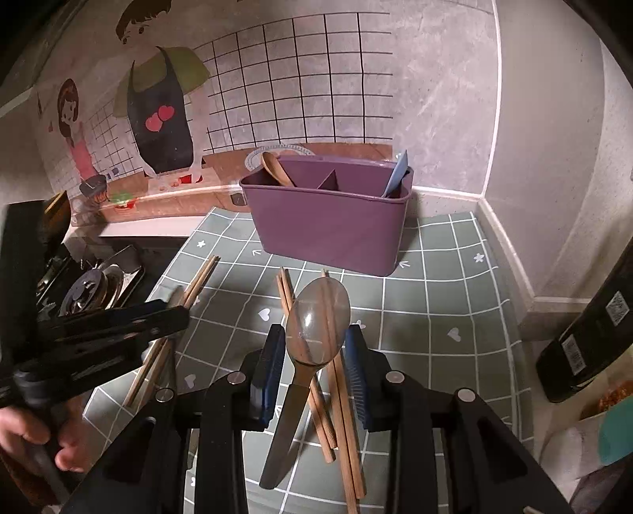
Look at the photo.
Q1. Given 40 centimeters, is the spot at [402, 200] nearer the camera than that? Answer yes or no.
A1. Yes.

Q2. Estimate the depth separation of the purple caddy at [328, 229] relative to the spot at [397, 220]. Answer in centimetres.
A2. 3.8

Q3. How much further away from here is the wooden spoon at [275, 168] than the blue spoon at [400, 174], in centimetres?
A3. 6.7

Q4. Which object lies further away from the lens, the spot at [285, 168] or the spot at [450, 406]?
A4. spot at [285, 168]

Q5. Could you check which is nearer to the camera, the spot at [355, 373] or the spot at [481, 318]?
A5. spot at [355, 373]

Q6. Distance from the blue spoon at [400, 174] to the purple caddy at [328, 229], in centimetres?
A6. 9.6

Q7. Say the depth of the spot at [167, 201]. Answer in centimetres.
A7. 42.7

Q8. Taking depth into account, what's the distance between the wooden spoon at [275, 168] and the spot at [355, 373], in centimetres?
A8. 27.6

